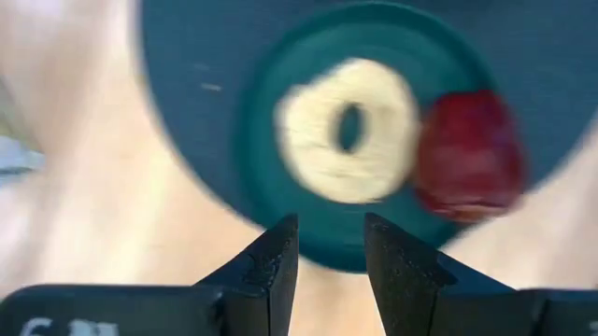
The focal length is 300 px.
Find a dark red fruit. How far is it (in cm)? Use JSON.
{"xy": [470, 164], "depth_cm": 17.2}
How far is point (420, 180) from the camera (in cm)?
19.1
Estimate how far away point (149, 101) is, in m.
0.260
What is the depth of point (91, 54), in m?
0.260
